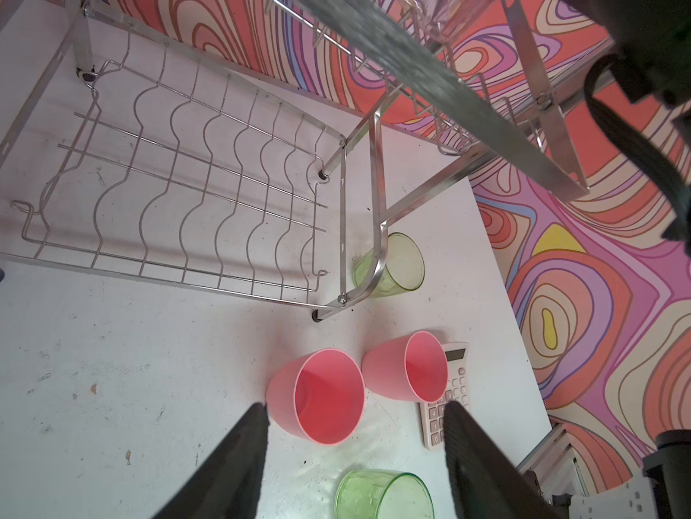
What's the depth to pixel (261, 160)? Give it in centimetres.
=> It's about 43 centimeters away.
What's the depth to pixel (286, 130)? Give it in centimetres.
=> It's about 49 centimeters away.
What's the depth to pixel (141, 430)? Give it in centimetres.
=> It's about 28 centimeters away.
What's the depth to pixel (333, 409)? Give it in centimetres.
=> It's about 32 centimeters away.
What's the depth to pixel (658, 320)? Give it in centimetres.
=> It's about 56 centimeters away.
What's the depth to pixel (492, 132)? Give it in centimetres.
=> It's about 11 centimeters away.
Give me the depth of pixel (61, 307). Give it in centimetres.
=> Somewhere near 27 centimeters.
